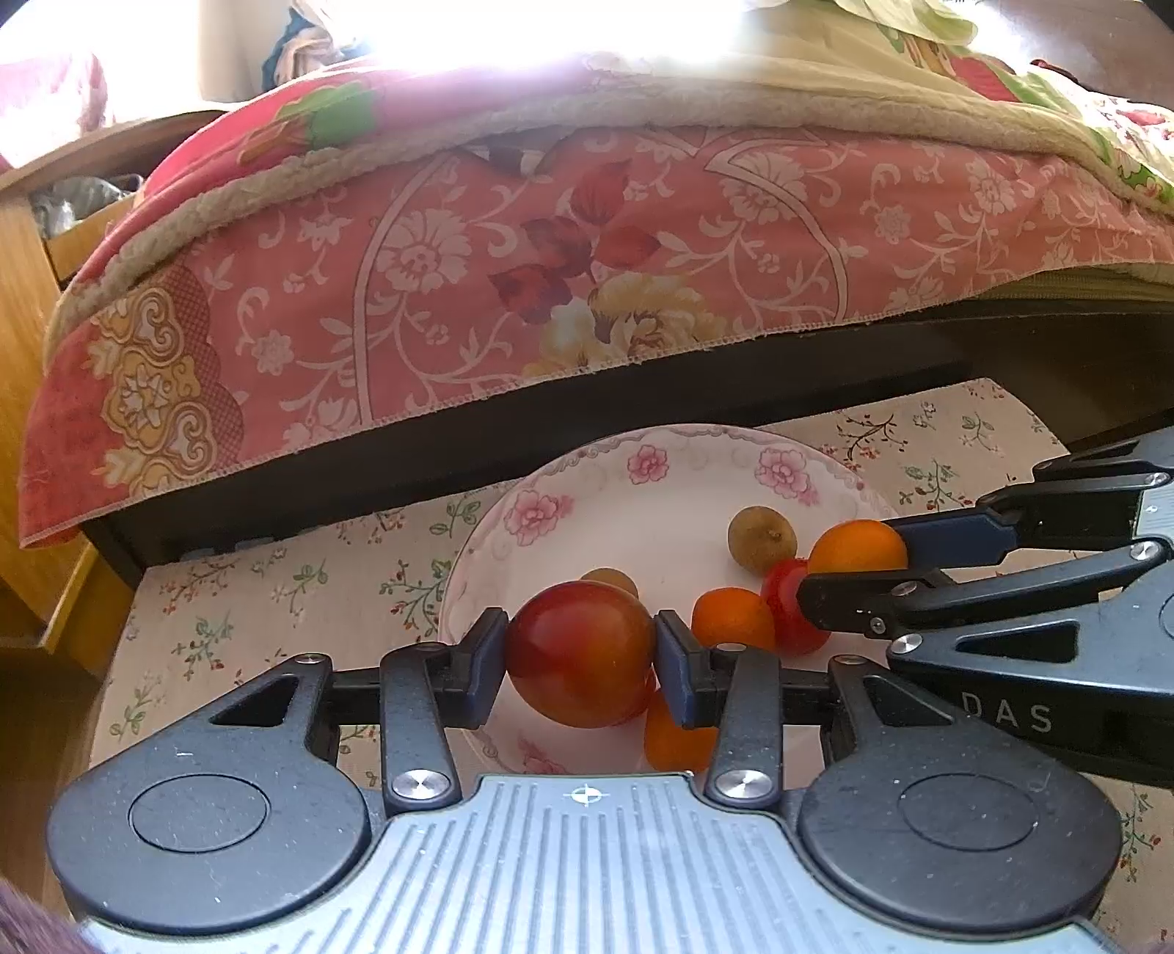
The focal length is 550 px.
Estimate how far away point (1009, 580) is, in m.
0.089
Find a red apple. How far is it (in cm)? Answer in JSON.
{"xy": [580, 654], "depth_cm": 12.9}
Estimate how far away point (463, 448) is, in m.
0.274
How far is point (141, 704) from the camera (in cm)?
20.1
